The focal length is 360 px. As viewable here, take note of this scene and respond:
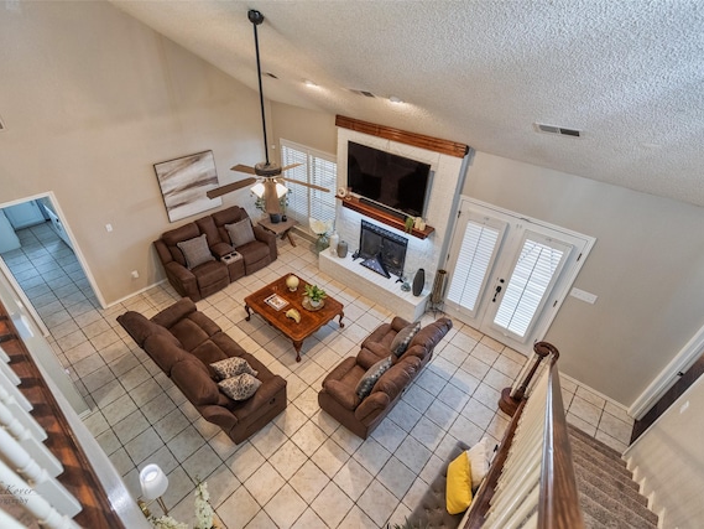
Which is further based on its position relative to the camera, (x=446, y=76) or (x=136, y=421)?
(x=136, y=421)

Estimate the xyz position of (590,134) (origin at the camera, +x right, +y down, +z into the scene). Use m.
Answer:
(1.88, -1.03, 2.97)

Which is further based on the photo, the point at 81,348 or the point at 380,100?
the point at 81,348

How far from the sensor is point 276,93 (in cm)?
597

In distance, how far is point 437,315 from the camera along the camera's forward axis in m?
6.05

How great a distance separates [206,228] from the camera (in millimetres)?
6429

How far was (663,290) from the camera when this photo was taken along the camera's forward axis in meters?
4.07

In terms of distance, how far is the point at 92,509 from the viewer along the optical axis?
2.97ft

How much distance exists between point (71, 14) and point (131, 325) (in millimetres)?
3768

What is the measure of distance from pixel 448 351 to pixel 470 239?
1.67 metres

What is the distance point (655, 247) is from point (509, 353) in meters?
2.31

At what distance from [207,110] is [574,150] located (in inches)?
210

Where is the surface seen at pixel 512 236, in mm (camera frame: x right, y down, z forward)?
(2110, -374, 4903)

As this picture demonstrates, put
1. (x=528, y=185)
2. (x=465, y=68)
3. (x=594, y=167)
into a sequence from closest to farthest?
(x=465, y=68) → (x=594, y=167) → (x=528, y=185)

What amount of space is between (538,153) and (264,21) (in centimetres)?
295

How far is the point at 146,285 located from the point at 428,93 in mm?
5544

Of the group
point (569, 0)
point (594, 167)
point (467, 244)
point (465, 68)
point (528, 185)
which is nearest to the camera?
point (569, 0)

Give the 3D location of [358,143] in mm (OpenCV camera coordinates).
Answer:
(86, -1898, 5710)

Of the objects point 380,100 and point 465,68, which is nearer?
point 465,68

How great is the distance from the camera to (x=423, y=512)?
124 inches

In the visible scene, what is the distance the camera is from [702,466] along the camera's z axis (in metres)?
2.96

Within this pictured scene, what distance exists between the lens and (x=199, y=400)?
3608mm

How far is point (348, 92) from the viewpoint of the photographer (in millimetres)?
4241
